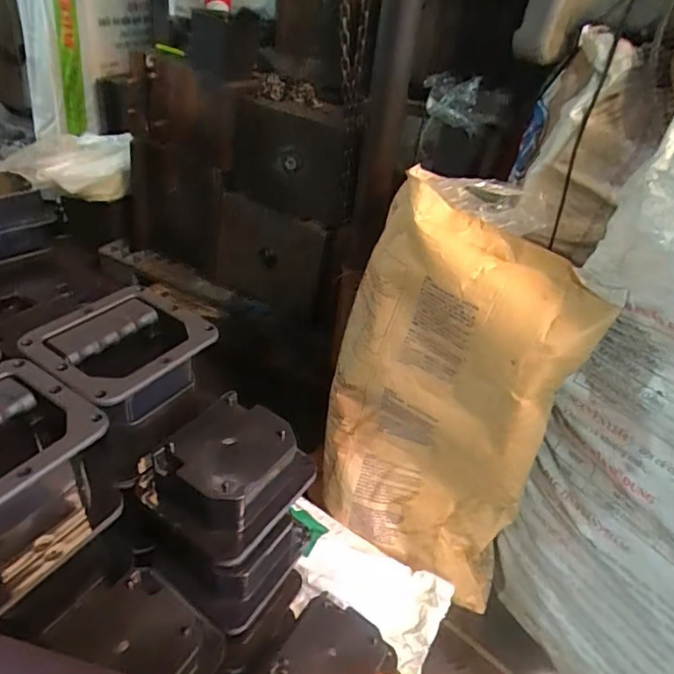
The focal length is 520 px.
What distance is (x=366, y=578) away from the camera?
82.4 centimetres

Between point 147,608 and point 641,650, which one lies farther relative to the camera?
point 641,650

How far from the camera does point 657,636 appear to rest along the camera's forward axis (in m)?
0.67

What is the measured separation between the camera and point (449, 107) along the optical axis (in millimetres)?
1057

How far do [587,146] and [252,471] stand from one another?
671 mm

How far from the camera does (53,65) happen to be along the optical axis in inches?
88.42

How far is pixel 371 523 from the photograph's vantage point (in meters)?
0.89

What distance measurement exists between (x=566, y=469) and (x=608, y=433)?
10.3cm

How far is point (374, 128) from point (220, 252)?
24.36 inches

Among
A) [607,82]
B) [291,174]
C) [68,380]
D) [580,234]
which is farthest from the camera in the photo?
[291,174]

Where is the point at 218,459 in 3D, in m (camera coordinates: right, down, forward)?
(-0.113, 0.117, 0.501)

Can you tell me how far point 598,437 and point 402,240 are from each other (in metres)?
0.37

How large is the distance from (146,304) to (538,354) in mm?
468

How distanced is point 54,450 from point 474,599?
727mm

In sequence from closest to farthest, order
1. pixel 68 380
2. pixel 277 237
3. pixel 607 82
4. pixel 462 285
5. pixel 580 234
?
pixel 68 380
pixel 462 285
pixel 607 82
pixel 580 234
pixel 277 237

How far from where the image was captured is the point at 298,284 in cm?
145.5

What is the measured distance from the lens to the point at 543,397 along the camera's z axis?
689 millimetres

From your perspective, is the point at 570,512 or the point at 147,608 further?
the point at 570,512

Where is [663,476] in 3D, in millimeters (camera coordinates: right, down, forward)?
(392, 167, 632)

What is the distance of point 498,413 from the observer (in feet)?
2.30

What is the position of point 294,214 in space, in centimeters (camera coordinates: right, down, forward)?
(-10.8, -31.1, 132.7)

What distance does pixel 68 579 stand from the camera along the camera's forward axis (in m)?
0.53

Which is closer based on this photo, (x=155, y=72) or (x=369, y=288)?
(x=369, y=288)
